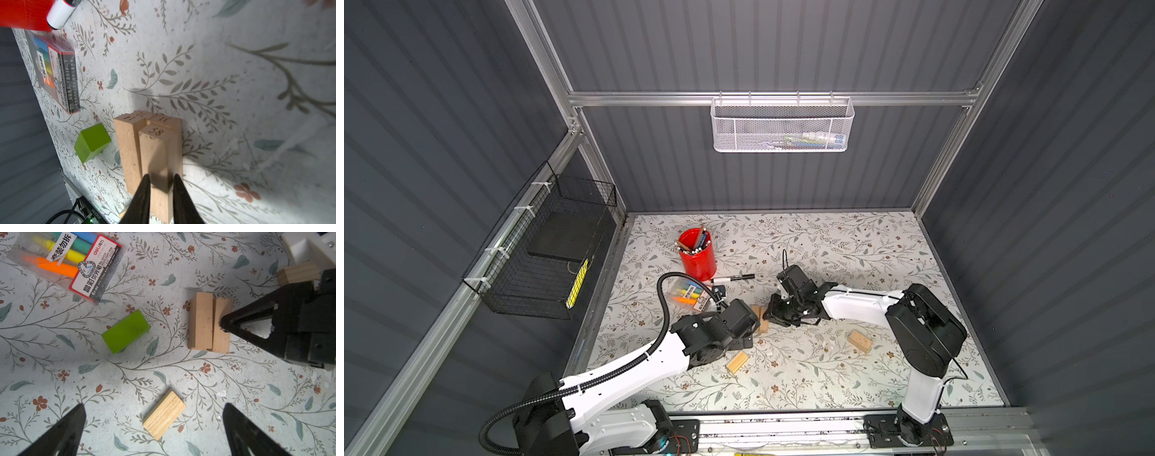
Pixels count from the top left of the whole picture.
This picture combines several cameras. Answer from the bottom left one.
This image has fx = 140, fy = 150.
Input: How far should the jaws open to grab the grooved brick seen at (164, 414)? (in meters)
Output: Somewhere near 0.033 m.
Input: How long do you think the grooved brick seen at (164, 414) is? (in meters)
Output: Best guess, 0.061 m.
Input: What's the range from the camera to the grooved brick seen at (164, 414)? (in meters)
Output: About 0.194 m.
